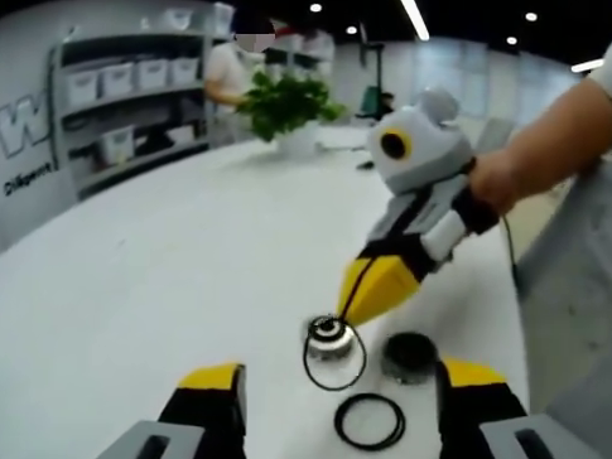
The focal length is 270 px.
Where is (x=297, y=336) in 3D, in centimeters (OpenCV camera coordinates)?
(-0.9, 9.3, 22.1)

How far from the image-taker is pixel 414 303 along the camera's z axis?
24.4cm

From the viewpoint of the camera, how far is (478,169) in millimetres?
193

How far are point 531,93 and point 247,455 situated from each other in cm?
570.9

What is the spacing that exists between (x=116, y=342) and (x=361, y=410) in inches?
9.59

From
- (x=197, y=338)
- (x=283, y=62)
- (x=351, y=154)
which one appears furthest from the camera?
(x=283, y=62)

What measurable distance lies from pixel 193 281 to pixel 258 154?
817 mm

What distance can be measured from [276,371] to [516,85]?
562.8 centimetres

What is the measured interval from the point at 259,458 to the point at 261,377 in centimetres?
6.8

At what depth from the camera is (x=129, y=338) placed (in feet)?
0.705

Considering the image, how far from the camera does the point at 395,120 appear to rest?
0.188 meters

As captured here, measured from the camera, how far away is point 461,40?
3.520 metres

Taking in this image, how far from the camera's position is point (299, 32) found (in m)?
3.435

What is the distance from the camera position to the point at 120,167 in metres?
1.738

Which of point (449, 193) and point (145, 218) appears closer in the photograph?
point (449, 193)

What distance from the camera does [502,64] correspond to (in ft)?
10.635

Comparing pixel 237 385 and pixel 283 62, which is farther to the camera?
pixel 283 62

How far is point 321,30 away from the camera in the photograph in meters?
3.852

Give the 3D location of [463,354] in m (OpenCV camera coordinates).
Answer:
(0.131, 0.106, 0.178)

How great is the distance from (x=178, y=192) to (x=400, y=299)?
2.150 ft

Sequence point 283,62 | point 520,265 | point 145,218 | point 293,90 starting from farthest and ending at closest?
point 283,62, point 293,90, point 145,218, point 520,265

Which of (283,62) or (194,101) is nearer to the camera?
(194,101)

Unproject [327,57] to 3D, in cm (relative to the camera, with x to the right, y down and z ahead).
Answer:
(30.0, -312.0, 411.3)
